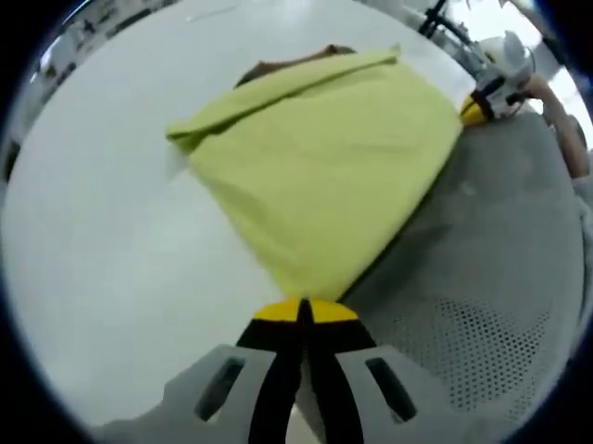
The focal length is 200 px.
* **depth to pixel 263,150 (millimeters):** 144
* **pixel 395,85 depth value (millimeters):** 203
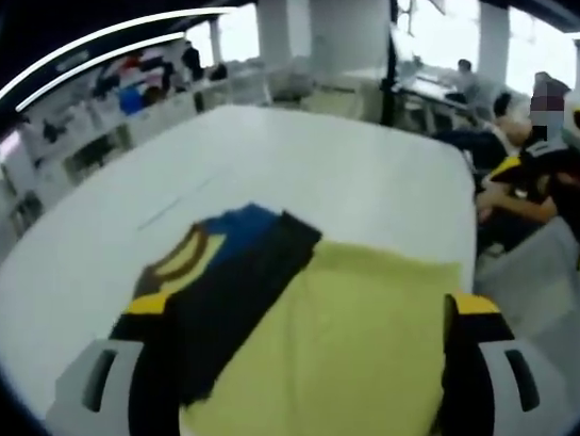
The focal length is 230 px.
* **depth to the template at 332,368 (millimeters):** 203
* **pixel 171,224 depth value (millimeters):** 406
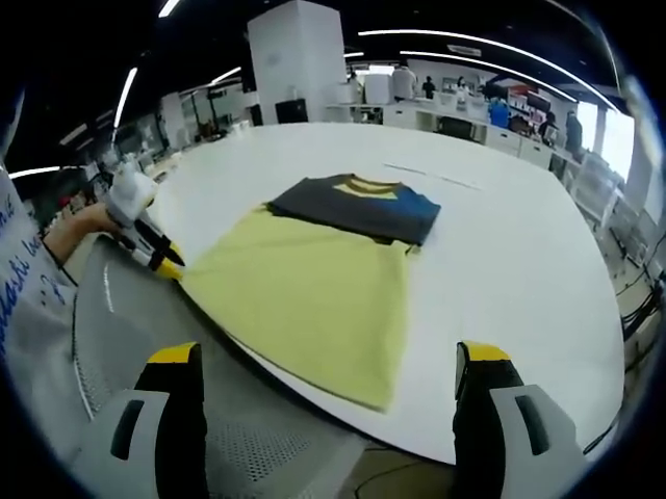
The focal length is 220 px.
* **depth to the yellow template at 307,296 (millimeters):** 276
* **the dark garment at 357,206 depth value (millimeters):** 420
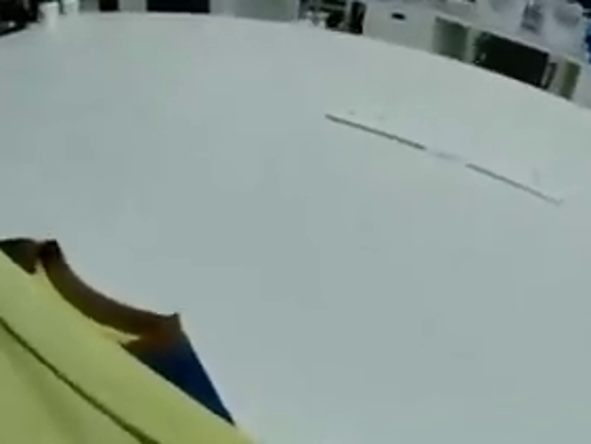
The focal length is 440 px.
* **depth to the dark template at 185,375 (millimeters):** 211
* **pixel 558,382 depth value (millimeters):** 223
